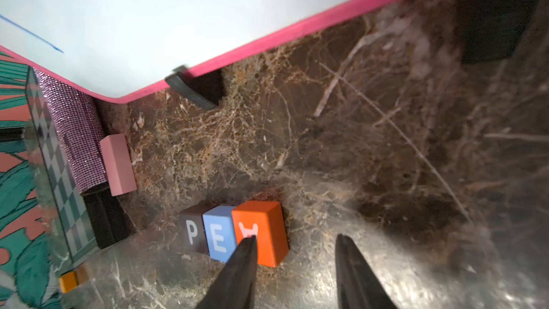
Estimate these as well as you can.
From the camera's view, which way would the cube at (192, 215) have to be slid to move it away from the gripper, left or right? left
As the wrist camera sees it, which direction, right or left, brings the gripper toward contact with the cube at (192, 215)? left
